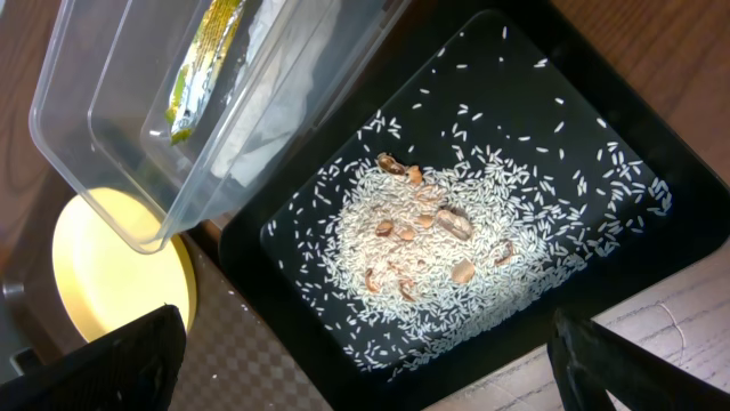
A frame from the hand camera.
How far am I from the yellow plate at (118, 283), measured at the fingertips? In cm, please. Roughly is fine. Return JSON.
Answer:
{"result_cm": 38}
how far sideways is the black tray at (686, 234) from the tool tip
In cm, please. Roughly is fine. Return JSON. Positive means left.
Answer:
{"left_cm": -18}
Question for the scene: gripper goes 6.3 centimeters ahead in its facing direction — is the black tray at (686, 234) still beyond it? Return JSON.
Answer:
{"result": true}
